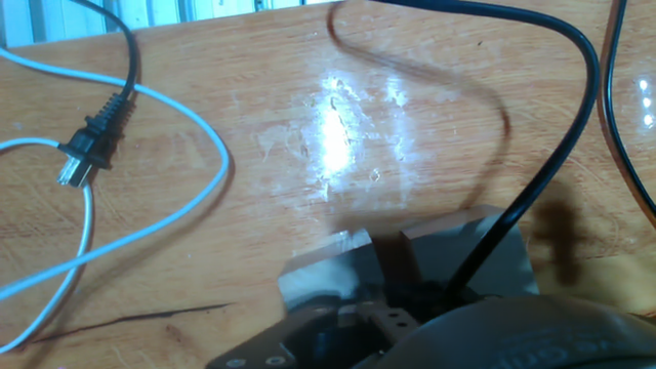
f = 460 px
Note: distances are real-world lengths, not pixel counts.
Euclidean point 576,186–point 50,353 ... 32.2 centimeters
lens-to-point 215,336 distance ... 27.2 centimeters
point 516,124–point 265,55 distance ... 14.9 centimeters
